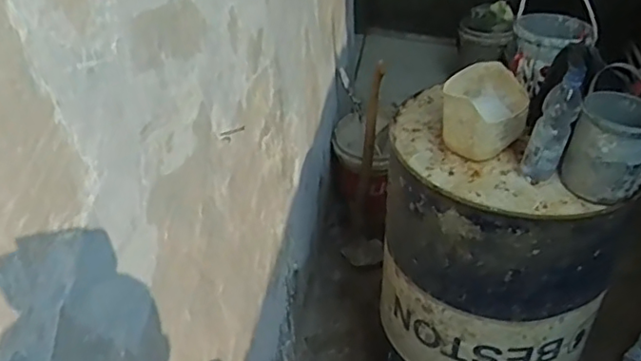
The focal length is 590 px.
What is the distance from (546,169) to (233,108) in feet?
2.077

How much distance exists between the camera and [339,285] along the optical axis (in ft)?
7.696

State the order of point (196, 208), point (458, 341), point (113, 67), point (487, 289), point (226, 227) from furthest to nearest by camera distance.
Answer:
point (458, 341)
point (487, 289)
point (226, 227)
point (196, 208)
point (113, 67)

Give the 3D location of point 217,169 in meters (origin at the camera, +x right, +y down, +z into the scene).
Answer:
(-0.174, -0.017, 1.059)

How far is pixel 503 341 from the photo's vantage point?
1353 millimetres

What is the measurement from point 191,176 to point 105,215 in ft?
0.902

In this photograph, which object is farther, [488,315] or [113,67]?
[488,315]

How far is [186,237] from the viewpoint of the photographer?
0.922 m

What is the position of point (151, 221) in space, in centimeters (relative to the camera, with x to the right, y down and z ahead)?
(-21.5, 5.5, 79.7)

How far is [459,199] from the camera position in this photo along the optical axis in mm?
1170

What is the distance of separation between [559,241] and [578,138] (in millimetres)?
211

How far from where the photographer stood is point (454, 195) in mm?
1184

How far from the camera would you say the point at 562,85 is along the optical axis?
107.7 centimetres

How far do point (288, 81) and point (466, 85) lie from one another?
50.2 centimetres

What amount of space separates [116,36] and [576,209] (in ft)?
2.958

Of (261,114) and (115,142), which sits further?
(261,114)

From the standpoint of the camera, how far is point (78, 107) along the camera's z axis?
61.0 centimetres

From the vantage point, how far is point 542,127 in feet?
3.745

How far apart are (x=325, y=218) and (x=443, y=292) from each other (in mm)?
1250

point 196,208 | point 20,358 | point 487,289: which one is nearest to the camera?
point 20,358

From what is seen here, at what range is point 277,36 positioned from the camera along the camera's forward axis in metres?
1.468

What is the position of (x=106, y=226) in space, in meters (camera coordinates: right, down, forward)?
(-0.230, 0.052, 0.674)

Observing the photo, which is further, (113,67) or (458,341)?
(458,341)
